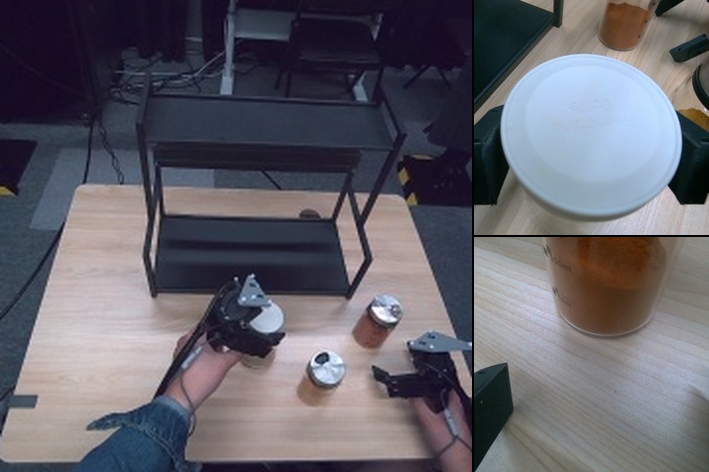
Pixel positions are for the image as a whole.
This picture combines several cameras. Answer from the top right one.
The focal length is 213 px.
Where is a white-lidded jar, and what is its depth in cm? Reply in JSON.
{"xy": [590, 132], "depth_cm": 8.0}
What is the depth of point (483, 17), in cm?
31.3
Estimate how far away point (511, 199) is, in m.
0.203
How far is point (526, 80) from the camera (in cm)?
9.0
